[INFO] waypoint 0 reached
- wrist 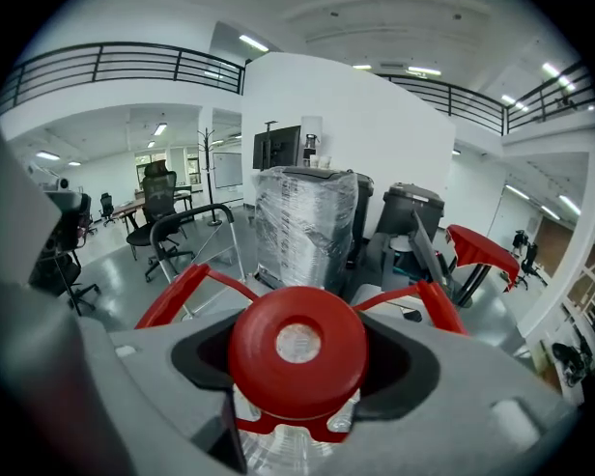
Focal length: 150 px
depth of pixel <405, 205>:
43.1 inches.
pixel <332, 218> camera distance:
31.8 inches.
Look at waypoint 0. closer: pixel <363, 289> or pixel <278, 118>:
Pixel <363, 289>.
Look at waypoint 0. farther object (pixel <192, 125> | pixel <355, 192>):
Pixel <192, 125>.
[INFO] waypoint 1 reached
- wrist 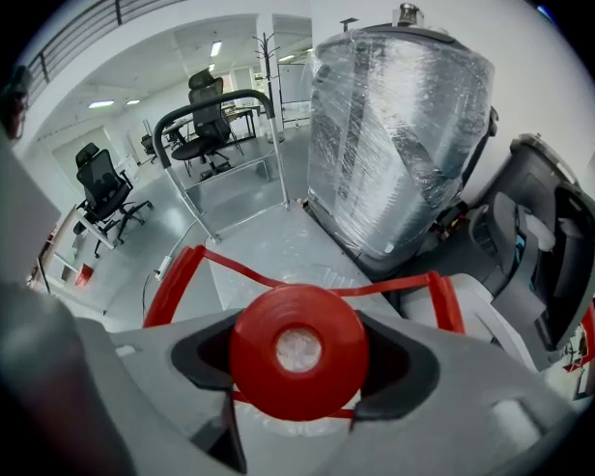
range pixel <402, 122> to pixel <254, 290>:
31.5 inches.
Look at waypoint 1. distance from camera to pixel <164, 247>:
41.4 inches.
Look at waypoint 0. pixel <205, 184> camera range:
111.8 inches.
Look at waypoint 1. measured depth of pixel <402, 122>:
11.0 inches.
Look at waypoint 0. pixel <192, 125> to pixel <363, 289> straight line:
235.5 inches.
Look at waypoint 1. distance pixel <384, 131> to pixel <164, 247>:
65.5 inches.
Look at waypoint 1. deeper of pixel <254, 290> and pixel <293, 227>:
Pixel <293, 227>.
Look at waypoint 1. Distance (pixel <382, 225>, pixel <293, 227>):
17.9 inches.
